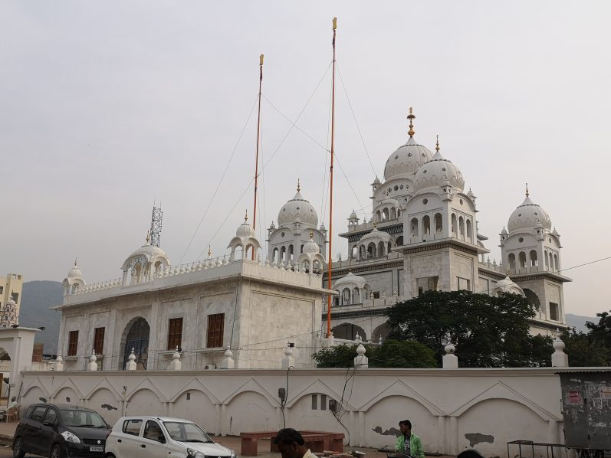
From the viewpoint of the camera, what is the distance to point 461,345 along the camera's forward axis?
3134 cm

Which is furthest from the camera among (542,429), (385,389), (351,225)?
(351,225)

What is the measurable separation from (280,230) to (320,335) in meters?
34.1

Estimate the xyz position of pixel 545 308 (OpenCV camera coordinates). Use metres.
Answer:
(20.47, 6.79, 52.04)

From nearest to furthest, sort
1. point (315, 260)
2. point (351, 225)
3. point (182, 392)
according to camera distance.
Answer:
point (182, 392)
point (315, 260)
point (351, 225)

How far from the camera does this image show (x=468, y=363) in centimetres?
3069

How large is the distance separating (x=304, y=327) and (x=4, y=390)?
16525 millimetres

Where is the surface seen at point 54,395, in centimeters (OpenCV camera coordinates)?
(-1188, 791, 2835)

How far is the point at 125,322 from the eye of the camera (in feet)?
107

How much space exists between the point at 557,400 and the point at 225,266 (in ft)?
54.0

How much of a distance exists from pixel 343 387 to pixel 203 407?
646 centimetres

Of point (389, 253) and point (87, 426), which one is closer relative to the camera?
point (87, 426)

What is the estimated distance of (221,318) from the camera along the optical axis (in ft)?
88.6

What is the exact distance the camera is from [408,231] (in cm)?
4733

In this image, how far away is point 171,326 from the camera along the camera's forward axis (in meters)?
29.8

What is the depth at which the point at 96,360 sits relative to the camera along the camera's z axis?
33.9 metres

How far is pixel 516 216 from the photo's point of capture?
2222 inches

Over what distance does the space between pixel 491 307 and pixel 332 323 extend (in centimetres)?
1631

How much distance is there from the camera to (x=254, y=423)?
64.7 ft

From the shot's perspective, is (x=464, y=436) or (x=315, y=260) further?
(x=315, y=260)

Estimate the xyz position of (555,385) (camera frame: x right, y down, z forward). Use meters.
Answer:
(5.72, 3.59, 13.90)

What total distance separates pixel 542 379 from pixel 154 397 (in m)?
15.0

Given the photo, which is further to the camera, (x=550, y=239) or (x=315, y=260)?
(x=550, y=239)
